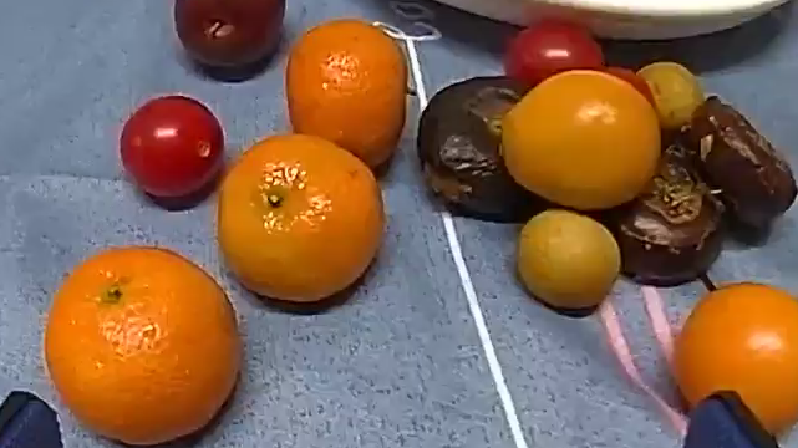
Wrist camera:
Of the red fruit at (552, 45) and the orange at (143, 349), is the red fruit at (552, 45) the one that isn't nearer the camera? yes
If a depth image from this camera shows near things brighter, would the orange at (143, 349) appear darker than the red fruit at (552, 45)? no
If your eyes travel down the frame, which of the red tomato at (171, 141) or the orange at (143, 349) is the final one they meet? the orange
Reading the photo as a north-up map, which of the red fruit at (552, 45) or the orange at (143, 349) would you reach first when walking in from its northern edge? the red fruit
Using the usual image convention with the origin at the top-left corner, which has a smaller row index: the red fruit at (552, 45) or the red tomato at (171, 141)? the red fruit
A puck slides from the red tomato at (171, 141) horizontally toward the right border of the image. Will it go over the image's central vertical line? yes
